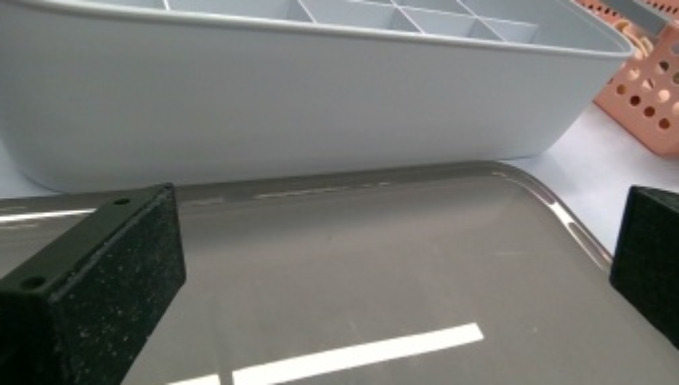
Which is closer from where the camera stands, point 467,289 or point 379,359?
point 379,359

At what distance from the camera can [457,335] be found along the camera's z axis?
165 mm

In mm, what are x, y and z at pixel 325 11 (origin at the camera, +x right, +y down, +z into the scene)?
(-7, -94, 225)

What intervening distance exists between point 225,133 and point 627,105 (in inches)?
13.41

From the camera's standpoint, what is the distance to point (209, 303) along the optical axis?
0.485ft

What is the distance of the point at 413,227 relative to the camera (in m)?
0.20

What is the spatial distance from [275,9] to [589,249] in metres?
0.20

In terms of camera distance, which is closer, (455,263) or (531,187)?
(455,263)

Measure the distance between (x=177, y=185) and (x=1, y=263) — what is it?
6.1 cm

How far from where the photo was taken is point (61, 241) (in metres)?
0.07

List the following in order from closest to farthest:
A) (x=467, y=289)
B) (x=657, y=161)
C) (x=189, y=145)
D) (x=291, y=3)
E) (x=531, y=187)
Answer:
1. (x=189, y=145)
2. (x=467, y=289)
3. (x=291, y=3)
4. (x=531, y=187)
5. (x=657, y=161)

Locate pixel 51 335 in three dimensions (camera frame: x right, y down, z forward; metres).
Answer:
(-0.037, 0.018, 0.056)

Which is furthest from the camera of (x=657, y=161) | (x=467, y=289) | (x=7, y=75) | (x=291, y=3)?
(x=657, y=161)

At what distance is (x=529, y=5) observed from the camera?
0.30 metres

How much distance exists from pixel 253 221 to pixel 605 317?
16.2cm

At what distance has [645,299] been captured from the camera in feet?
0.28

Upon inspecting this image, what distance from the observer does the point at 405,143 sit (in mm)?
209

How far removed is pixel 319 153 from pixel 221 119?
4.9 cm

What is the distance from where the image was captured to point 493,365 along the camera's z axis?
0.523 feet

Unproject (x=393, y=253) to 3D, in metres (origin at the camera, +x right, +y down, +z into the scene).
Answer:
(0.023, 0.026, 0.186)

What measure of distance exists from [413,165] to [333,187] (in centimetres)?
5.0

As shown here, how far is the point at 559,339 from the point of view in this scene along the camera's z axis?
0.18 meters

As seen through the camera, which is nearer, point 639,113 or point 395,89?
point 395,89
